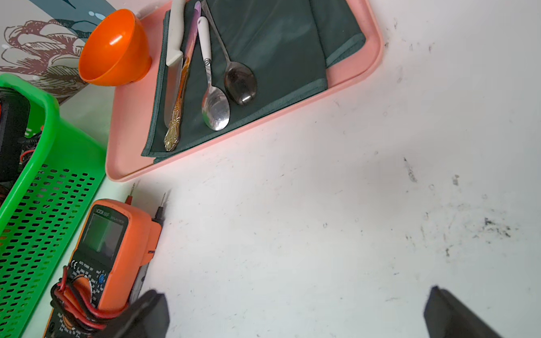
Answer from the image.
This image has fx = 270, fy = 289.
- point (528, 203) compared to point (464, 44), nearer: point (528, 203)
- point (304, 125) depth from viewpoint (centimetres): 27.5
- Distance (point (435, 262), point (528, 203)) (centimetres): 7.4
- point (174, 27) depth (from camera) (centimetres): 39.7
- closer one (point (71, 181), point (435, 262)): point (435, 262)
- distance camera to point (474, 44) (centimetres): 21.5
